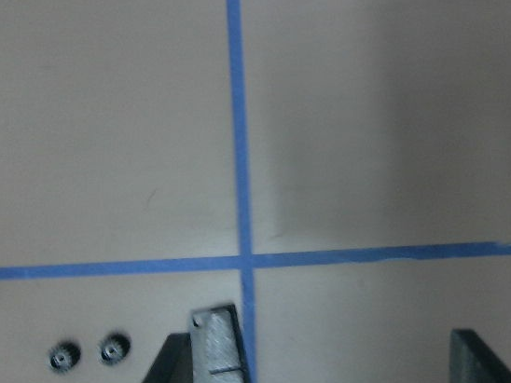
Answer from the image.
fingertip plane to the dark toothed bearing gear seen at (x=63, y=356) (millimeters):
152
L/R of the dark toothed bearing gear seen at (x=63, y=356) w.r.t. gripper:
left
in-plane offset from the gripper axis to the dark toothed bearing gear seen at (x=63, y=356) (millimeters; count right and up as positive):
-179, -88
